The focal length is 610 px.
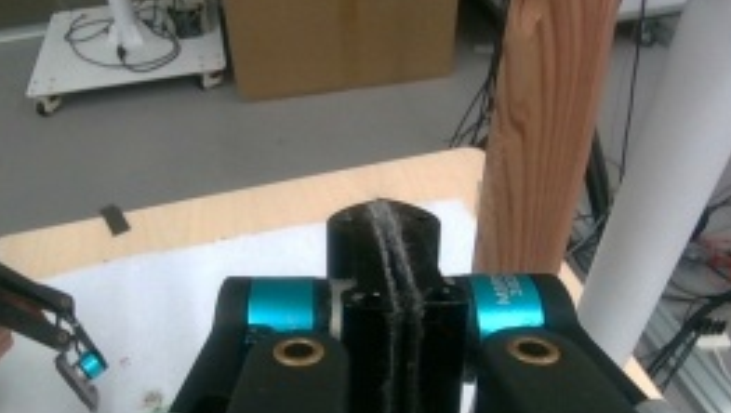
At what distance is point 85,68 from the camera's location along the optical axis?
6.630ft

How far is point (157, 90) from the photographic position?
205.0cm

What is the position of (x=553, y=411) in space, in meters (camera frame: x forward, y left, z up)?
(0.061, -0.019, -0.021)

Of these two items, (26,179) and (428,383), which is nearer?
(428,383)

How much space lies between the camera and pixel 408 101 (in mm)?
1975

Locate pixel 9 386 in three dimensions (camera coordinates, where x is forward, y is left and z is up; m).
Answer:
(0.493, 0.307, -0.156)

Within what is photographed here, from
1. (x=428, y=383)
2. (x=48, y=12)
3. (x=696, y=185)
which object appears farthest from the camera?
(x=48, y=12)

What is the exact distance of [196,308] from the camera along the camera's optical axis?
558 mm

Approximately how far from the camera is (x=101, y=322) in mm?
545

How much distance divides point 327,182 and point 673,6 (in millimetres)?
2028

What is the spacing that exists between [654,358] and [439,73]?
1.176 m

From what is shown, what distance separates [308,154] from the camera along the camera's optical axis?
1.772 metres

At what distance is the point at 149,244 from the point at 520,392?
631 mm

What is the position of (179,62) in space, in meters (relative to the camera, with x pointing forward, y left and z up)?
(2.027, 0.630, 0.486)

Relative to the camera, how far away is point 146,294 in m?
0.570

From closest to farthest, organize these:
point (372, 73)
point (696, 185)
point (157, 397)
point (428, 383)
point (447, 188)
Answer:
point (428, 383)
point (696, 185)
point (157, 397)
point (447, 188)
point (372, 73)

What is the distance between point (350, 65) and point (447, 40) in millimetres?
328

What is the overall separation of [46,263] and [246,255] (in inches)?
8.75

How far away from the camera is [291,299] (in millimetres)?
86

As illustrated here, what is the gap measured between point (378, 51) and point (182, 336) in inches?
62.60

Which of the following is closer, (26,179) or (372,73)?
(26,179)

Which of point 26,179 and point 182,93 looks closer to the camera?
point 26,179

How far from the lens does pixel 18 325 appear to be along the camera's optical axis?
0.343 metres
